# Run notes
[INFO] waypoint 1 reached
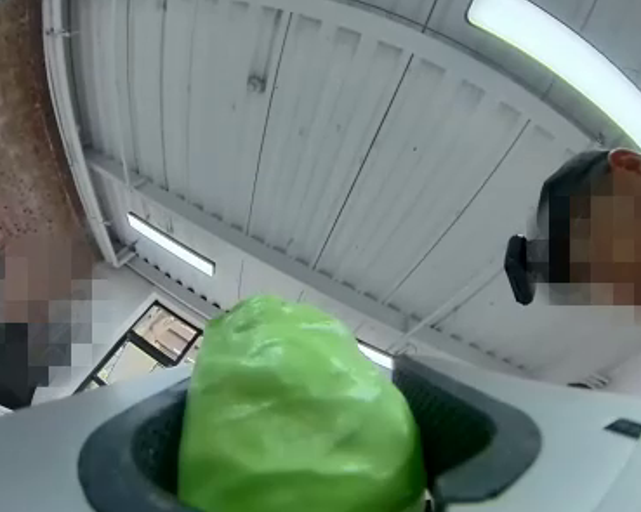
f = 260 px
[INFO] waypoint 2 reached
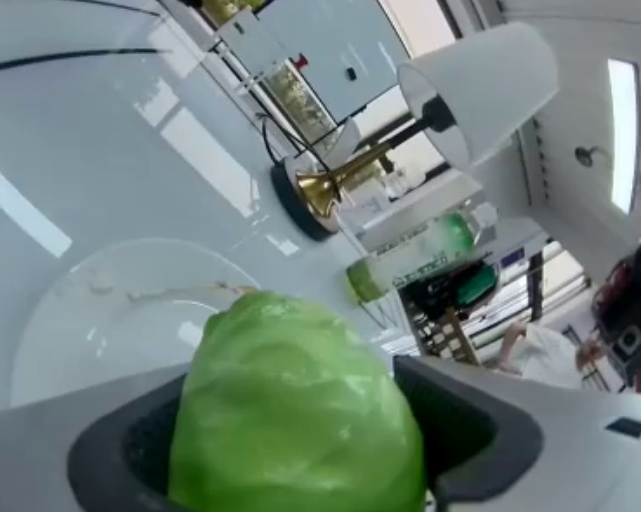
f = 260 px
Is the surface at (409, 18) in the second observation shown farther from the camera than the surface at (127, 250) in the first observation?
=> no
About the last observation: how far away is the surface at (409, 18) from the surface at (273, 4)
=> about 1.49 m
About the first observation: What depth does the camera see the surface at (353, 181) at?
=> about 1.76 m
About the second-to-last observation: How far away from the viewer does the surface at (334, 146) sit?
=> about 1.63 m
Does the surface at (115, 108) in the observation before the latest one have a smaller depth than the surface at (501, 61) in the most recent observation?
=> no
